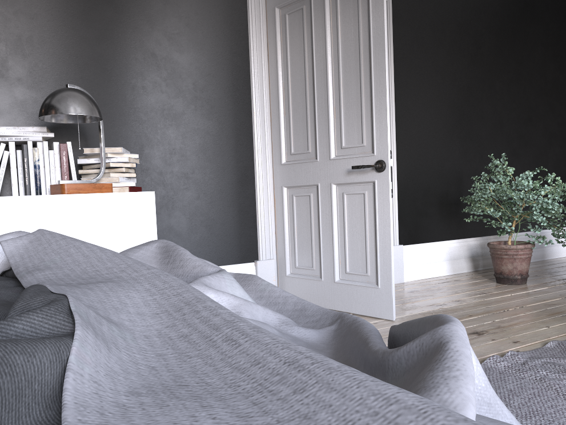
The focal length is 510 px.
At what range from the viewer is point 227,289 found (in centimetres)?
90

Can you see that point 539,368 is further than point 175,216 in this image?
No

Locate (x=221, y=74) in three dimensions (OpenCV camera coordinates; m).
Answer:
(-0.45, -1.01, 3.73)

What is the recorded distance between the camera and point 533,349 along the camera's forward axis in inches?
101

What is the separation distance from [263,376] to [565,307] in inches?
141

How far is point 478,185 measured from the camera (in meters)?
4.40

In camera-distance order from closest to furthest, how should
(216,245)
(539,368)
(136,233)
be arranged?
(539,368)
(136,233)
(216,245)

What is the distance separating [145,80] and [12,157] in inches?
41.5

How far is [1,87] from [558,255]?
218 inches

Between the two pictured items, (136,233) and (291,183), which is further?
(291,183)

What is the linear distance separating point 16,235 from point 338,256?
2.54 meters

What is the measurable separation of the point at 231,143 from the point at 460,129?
2411mm

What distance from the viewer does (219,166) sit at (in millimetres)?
3730

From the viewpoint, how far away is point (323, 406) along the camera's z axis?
0.32 meters

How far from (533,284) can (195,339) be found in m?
4.29

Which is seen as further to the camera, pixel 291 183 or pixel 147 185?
pixel 291 183

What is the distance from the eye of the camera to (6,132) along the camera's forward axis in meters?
2.75

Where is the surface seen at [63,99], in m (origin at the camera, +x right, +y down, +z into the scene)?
(-1.13, -0.58, 2.61)

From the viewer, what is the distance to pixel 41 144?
2873 mm

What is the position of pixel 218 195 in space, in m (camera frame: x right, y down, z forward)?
(-0.47, -0.12, 3.73)

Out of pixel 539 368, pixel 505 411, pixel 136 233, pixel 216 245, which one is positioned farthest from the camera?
pixel 216 245

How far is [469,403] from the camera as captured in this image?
34 cm

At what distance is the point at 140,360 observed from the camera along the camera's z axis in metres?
0.47
